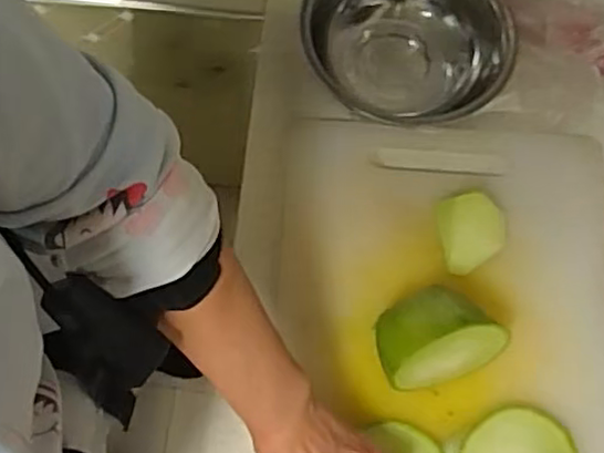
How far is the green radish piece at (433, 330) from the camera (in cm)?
54.1
